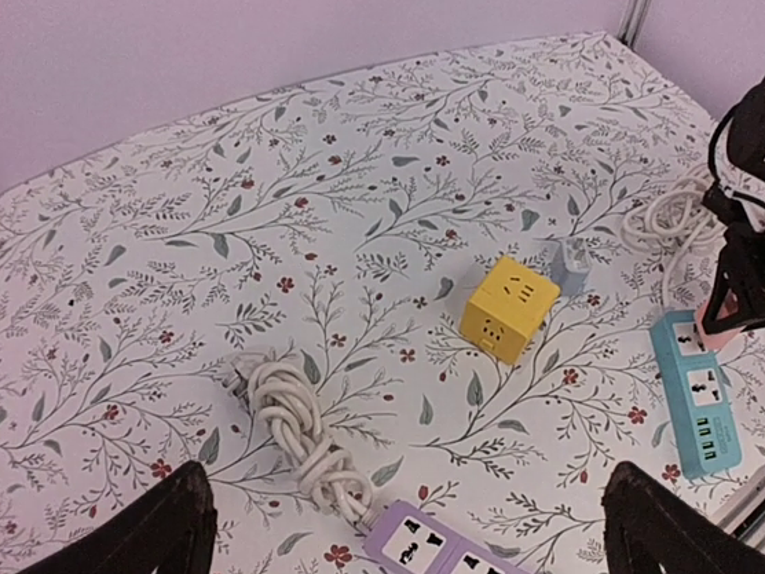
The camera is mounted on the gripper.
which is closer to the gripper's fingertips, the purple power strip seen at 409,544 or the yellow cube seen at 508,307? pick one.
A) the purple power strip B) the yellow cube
A
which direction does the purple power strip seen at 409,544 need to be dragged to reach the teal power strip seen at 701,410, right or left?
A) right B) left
A
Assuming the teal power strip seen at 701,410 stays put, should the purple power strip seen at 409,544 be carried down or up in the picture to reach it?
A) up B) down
A
